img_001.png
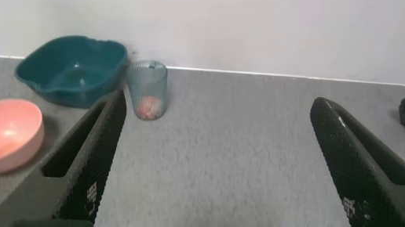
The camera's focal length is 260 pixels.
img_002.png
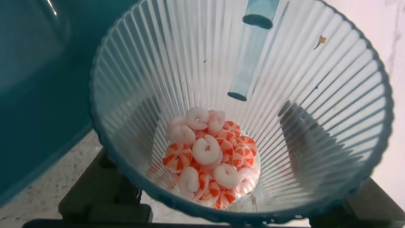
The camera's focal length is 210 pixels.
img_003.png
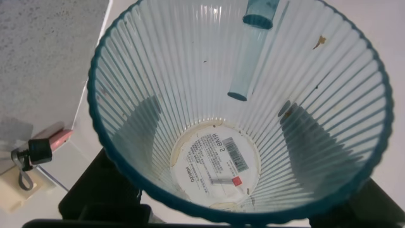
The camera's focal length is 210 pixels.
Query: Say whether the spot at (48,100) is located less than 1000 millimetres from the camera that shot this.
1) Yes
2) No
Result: 1
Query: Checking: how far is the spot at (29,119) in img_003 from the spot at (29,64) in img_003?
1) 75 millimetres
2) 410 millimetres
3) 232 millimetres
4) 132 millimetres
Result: 3
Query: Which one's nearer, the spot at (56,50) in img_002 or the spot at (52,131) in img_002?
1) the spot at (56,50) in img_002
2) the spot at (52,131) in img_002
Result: 2
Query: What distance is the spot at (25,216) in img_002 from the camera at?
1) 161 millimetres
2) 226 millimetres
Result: 1
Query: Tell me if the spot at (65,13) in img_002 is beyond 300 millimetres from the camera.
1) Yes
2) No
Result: 2
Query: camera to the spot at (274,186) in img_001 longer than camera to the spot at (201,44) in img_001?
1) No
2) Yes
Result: 1
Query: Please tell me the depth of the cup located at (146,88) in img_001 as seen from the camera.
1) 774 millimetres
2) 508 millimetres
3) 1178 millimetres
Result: 2
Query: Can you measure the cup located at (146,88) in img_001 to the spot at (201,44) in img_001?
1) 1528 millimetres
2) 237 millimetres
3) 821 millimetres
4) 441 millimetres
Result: 2
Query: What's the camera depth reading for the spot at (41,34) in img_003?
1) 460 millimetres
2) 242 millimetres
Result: 2
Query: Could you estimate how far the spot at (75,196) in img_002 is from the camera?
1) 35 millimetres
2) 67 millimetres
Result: 2
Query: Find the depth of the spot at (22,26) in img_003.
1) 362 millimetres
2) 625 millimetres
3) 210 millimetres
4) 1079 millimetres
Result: 3
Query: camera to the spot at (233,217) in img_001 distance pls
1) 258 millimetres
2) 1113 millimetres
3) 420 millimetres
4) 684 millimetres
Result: 3
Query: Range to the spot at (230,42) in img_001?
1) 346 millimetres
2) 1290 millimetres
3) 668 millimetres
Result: 3
